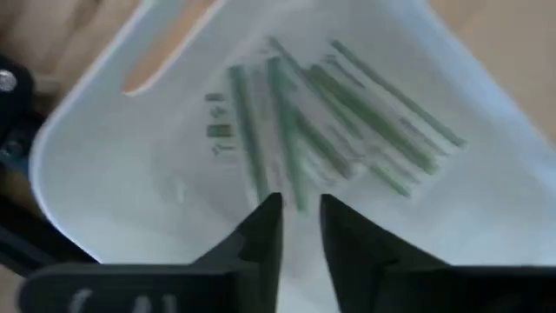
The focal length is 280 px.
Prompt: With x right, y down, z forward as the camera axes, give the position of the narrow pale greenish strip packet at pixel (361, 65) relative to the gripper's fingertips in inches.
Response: 1.4, -2.9, 2.0

